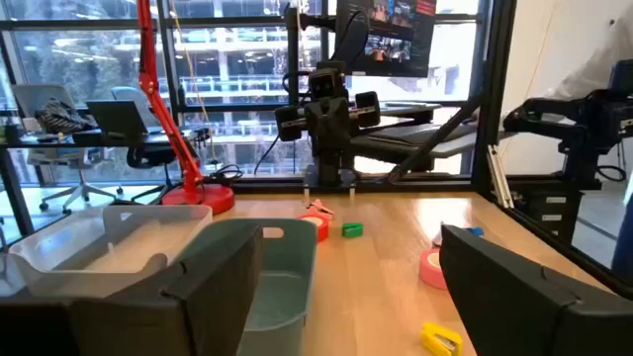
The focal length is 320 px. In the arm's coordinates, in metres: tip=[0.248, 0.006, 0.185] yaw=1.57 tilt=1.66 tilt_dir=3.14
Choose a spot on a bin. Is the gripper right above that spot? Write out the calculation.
Bin: pixel (282, 287)
Spot straight below the gripper: below the image
Offset right in the image ≈ -0.057 m
Offset up in the image ≈ 0.263 m
Image right, in the arm's axes = (cos(yaw), sin(yaw)) = (cos(1.57), sin(1.57)) = (0.001, 1.000)
Image up, in the arm's axes = (-sin(yaw), cos(yaw)) = (-1.000, 0.001)
Move = offset right × image right + offset up × image up = -0.057 × (0.001, 1.000) + 0.263 × (-1.000, 0.001) = (-0.263, -0.057) m
New position = tip + move = (0.248, 0.006) + (-0.263, -0.057) = (-0.015, -0.051) m
Length of the move = √((-0.263)² + (-0.057)²) = 0.269 m
Lined up (within 0.02 m)? 0.269 ≥ 0.02, so no
